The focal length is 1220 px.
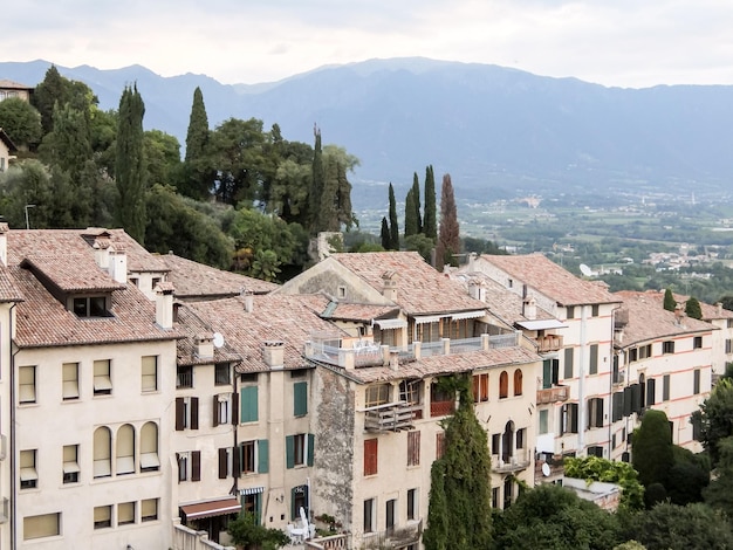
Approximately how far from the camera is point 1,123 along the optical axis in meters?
79.9

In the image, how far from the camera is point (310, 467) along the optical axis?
1630 inches

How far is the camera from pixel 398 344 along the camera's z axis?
146 ft

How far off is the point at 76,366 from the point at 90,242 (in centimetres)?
742

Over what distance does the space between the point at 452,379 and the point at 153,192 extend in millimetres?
30833

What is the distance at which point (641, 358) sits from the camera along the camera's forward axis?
6212cm

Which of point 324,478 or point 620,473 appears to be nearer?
point 324,478

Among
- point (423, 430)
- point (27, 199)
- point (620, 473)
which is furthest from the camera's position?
point (27, 199)

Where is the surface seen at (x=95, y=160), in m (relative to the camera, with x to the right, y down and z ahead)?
(-15.88, -6.69, 71.38)

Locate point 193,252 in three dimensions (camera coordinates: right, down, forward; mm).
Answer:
(-9612, -1271, 67812)

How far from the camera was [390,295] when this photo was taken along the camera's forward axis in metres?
44.9

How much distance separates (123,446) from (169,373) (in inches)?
101

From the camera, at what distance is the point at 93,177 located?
213 feet

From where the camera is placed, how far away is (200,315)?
4153cm

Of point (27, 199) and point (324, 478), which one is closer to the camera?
point (324, 478)

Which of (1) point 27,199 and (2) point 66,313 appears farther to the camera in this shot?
(1) point 27,199

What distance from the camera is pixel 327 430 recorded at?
40906 millimetres

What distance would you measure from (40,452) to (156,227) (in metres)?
33.0

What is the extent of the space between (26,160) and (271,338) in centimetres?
3024

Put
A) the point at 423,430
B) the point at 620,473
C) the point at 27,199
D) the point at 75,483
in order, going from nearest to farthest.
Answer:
the point at 75,483 → the point at 423,430 → the point at 620,473 → the point at 27,199

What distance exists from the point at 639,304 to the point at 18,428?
42855mm

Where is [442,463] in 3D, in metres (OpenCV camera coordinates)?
(2.63, 6.59, 42.44)

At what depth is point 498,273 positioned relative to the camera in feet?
184
